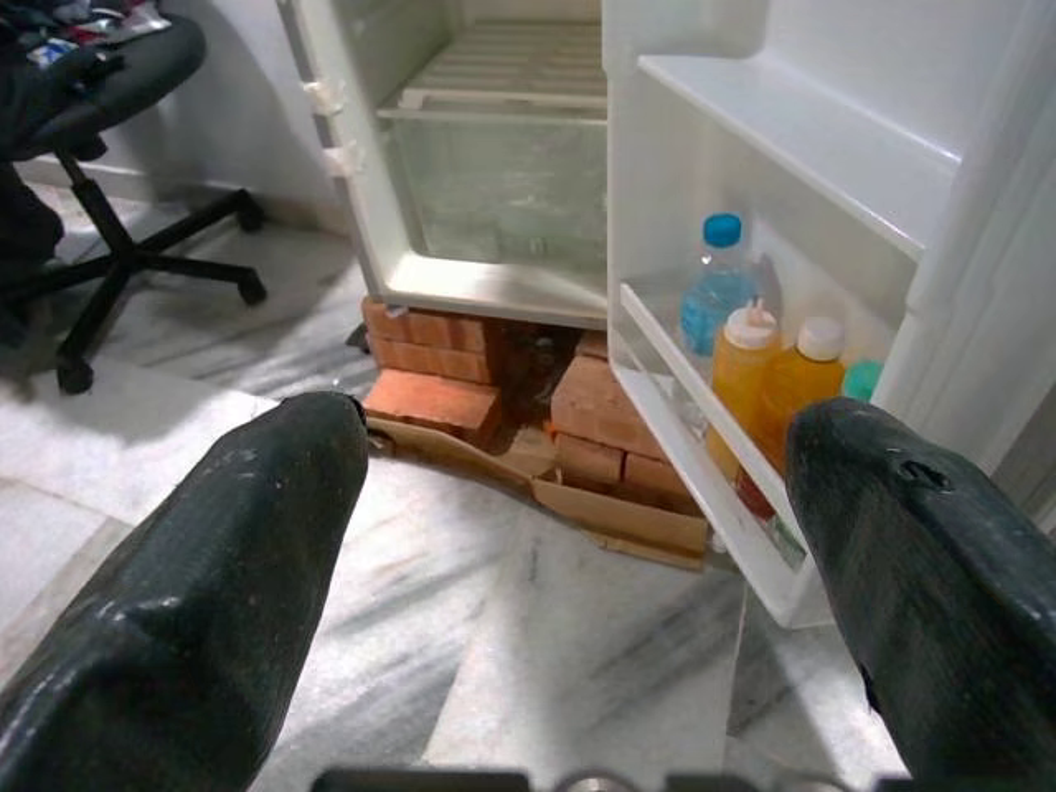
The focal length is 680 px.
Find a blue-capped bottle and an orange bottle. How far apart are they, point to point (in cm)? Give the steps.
Blue-capped bottle: at (723, 287), depth: about 55.5 cm
Orange bottle: at (804, 375), depth: about 47.9 cm
Offset across the image: about 8.3 cm
Depth offset = 55.5 - 47.9 = 7.6 cm
Distance = sqrt(offset across the image^2 + depth offset^2) = sqrt(8.3^2 + 7.6^2) = 11.3 cm
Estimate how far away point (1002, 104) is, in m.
0.25
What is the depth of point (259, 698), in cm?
6.8
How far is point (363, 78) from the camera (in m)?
0.80
